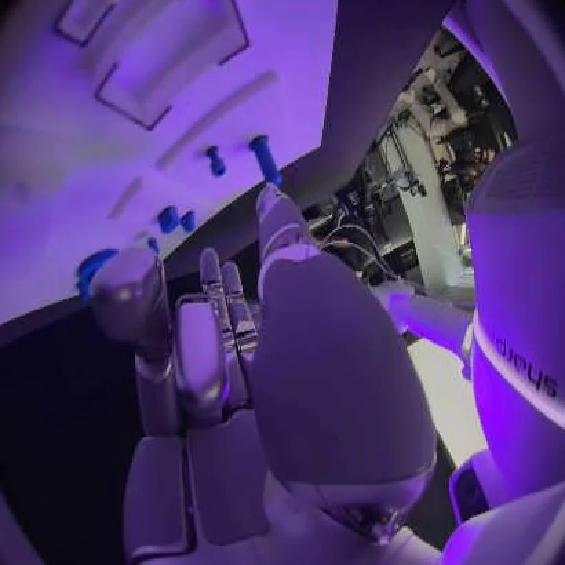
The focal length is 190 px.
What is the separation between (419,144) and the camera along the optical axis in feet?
6.349

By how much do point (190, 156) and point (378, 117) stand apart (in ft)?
0.955

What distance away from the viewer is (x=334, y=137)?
25.6 centimetres

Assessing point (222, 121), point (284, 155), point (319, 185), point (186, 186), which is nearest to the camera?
point (222, 121)

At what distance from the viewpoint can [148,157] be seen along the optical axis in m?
0.113

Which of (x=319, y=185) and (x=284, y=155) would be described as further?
(x=319, y=185)

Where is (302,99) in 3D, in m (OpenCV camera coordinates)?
(0.019, -0.144, 0.150)

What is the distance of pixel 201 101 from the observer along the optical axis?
10.0 centimetres

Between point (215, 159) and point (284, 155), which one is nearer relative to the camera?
point (215, 159)

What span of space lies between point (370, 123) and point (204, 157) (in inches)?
10.72

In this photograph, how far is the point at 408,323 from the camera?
1.453ft

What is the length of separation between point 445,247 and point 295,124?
320.8 cm

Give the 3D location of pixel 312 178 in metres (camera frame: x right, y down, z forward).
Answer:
(0.067, -0.191, 0.397)

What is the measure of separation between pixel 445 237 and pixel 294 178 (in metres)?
3.068

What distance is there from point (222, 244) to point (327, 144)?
35.1 cm

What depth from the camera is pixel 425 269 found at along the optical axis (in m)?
2.390

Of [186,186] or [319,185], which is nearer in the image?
[186,186]

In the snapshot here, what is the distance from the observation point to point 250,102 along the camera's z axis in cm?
12.3

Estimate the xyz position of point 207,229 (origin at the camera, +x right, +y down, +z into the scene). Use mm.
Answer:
(-144, -83, 336)

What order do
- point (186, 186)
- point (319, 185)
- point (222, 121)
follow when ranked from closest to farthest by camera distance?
point (222, 121) → point (186, 186) → point (319, 185)

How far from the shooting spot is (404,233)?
1.302 metres

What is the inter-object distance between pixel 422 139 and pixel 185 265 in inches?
121.78

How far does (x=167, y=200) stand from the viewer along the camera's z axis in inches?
6.79
